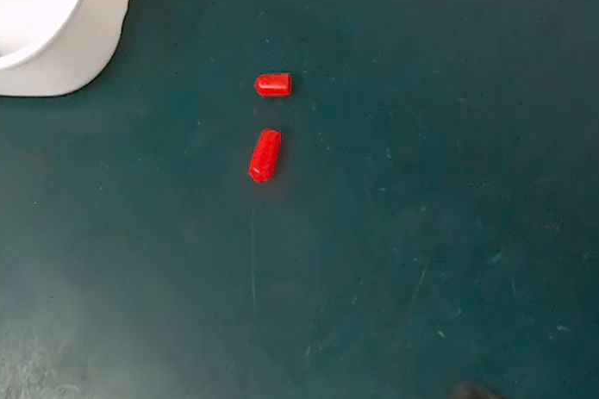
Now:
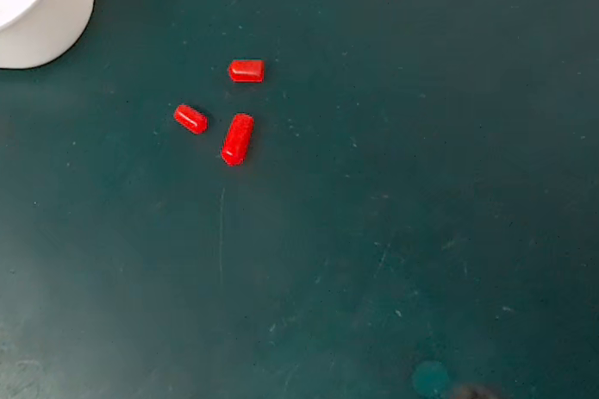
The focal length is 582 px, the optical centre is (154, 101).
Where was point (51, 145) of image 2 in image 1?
[85, 170]
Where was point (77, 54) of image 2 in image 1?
[109, 78]
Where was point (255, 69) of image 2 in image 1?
[282, 82]
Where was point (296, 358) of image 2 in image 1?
[333, 383]
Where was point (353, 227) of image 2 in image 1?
[390, 242]
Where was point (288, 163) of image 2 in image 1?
[320, 178]
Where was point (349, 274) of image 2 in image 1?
[387, 293]
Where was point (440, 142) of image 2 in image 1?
[482, 149]
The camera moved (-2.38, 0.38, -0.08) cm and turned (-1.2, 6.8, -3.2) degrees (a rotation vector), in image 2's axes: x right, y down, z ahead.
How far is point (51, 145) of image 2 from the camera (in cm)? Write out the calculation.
Match in image 1: (85, 170)
Lens distortion: small
Corrected for the turn = (85, 170) rotated by (1.2, -6.8, 3.2) degrees = (10, 153)
Disparity in x = 10 − 51 = -41 px
Pixels from centre = 10 − 154 = -144 px
Depth = (focal length × move right − pixels from centre × move ahead) ÷ disparity = (582 × (-2.38) − (-144) × (-0.08)) ÷ (-41) = (-1385.16 − 11.52) ÷ (-41) = -1396.68 ÷ (-41) = 34.1 cm
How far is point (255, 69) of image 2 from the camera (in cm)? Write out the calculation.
Match in image 1: (282, 82)
Lens distortion: small
Corrected for the turn = (282, 82) rotated by (1.2, -6.8, 3.2) degrees = (212, 75)
Disparity in x = 212 − 255 = -43 px
Pixels from centre = 212 − 154 = 58 px
Depth = (focal length × move right − pixels from centre × move ahead) ÷ disparity = (582 × (-2.38) − 58 × (-0.08)) ÷ (-43) = (-1385.16 − (-4.64)) ÷ (-43) = -1380.52 ÷ (-43) = 32.1 cm
